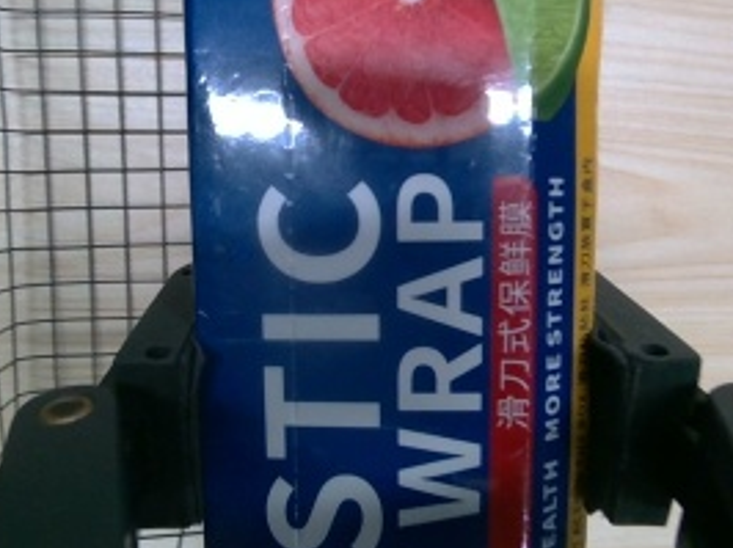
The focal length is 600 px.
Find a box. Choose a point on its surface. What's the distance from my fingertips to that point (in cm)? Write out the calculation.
Where the fingertips would meet: at (373, 301), depth ~ 11.4 cm
Box: at (392, 50), depth ~ 6.4 cm
Forward = object depth - fingertip depth = 6.4 - 11.4 = -5.0 cm
Right of the fingertips ~ -0.2 cm
Down from the fingertips ~ -3.0 cm
Distance = sqrt(forward**2 + right**2 + down**2) = sqrt((-5.0)**2 + (-0.2)**2 + (-3.0)**2) = 5.8 cm
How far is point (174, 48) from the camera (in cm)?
20.3
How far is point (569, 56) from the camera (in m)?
0.07
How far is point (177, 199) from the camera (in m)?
0.21
